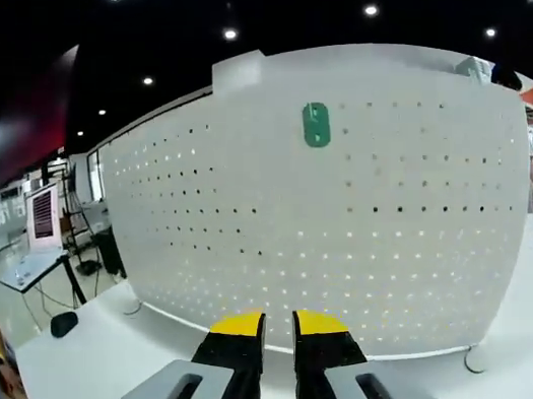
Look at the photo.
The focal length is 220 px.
- How far away does the object near column 316, row 124 sit from the point where this was shot (millimetres)? Digits only.
= 193
- Please compute the straight-line distance between the pegboard near column 356, row 235 and the object near column 316, row 124. Report lengths in millimetres. Digits only.
= 118
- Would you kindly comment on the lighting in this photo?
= The scene is brightly lit, with small round lights visible against a dark ceiling.
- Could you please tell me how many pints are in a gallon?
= There are 8 pints in a gallon.
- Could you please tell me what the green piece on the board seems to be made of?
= It appears to be made of plastic.
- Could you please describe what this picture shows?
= A gripper with yellow-tipped black fingers faces a large white board full of small holes, with a green piece attached near the top, in a room with a dark ceiling.
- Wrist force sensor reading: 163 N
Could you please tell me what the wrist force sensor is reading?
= 163 N
